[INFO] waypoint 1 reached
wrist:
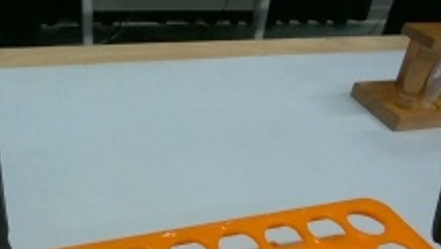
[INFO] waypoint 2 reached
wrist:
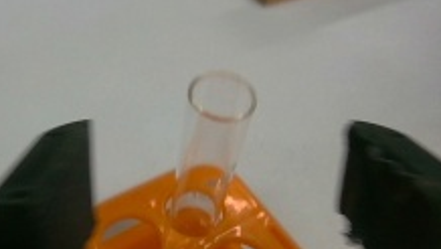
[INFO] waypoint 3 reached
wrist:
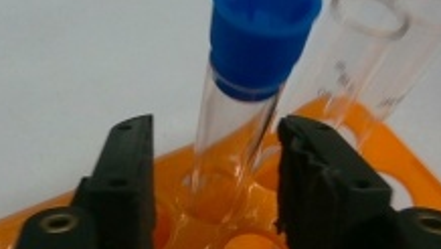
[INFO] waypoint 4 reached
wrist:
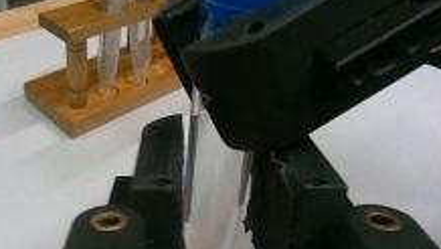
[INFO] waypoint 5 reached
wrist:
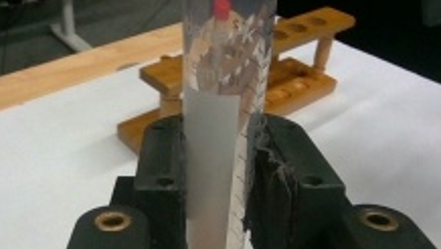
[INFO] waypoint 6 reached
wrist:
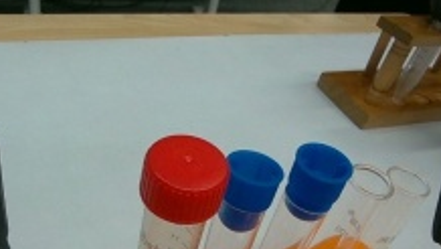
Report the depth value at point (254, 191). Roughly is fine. 4 inches
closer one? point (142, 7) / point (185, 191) point (185, 191)
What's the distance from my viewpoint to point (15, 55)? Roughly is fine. 14 inches
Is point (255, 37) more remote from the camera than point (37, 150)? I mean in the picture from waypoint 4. no
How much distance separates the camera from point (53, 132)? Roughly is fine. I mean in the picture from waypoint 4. 13 inches
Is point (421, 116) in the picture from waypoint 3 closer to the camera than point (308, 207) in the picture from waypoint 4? no
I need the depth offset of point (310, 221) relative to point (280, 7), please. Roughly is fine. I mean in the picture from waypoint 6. -91 inches
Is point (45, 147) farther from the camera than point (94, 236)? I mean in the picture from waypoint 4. yes
